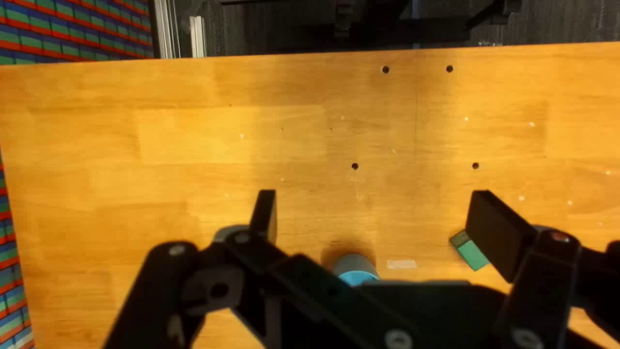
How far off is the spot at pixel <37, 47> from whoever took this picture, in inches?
Around 29.8 in

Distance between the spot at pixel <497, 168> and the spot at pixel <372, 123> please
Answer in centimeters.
Around 17.4 cm

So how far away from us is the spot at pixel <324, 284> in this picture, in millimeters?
Around 87 mm

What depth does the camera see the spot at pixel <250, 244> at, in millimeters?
Around 111 mm

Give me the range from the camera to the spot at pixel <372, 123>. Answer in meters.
Around 0.475 m

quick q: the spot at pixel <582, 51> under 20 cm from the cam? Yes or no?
No

